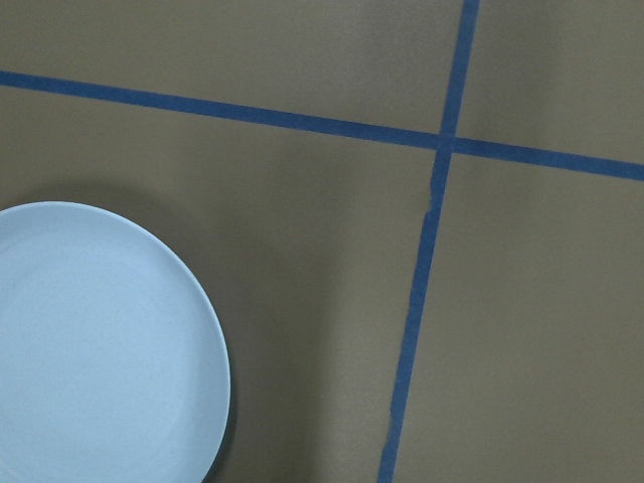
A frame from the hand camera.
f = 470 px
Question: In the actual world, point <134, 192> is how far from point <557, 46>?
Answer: The distance of point <134, 192> from point <557, 46> is about 292 mm.

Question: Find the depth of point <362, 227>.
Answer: Point <362, 227> lies at roughly 307 mm from the camera.

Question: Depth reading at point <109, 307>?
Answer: Point <109, 307> sits 321 mm from the camera.

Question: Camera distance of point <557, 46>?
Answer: The distance from the camera to point <557, 46> is 291 mm.

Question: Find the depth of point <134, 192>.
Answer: The scene depth at point <134, 192> is 320 mm.

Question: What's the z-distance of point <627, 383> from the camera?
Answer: Seen from the camera, point <627, 383> lies at a depth of 299 mm.

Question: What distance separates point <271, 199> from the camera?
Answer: The distance from the camera to point <271, 199> is 311 mm.

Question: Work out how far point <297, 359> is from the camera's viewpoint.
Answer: The camera sees point <297, 359> at a depth of 316 mm.

